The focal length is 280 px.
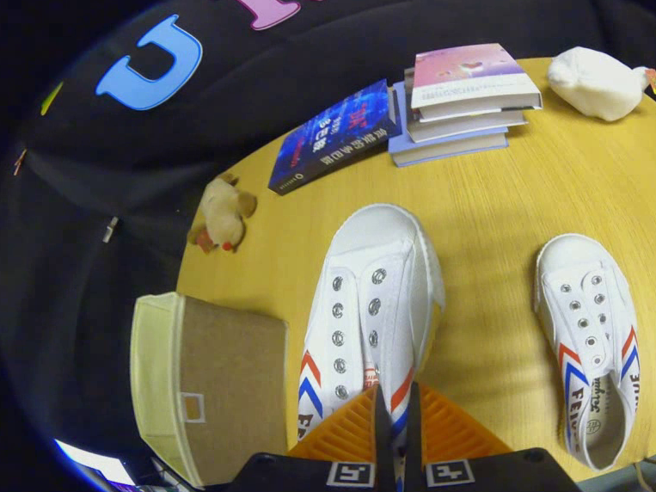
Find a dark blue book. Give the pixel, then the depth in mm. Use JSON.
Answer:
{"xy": [334, 136], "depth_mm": 430}

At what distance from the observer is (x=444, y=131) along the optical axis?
0.322 m

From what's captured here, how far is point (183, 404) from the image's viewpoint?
8.52 inches

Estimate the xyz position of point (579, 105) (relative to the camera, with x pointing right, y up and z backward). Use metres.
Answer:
(0.324, 0.253, -0.228)

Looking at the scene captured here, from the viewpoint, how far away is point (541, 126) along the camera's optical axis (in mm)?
282

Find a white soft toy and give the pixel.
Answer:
[597, 81]

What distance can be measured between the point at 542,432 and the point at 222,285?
57.1cm

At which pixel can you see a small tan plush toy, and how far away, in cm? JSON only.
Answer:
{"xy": [221, 212], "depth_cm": 55.4}

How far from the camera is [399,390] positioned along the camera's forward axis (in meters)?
0.114

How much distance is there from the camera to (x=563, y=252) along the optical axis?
0.176m

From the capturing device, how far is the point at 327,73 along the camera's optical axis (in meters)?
0.554

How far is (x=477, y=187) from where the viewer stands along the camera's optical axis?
30.2 centimetres

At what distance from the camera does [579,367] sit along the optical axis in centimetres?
12.1

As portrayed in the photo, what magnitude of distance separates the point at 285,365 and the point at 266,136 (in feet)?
2.241

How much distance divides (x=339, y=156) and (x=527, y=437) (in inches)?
19.25

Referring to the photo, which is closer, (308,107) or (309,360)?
(309,360)

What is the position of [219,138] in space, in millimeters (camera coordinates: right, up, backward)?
(-341, 366, -743)

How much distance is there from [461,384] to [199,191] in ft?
3.419

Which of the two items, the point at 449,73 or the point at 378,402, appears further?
the point at 449,73

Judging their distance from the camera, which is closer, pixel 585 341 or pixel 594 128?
pixel 585 341
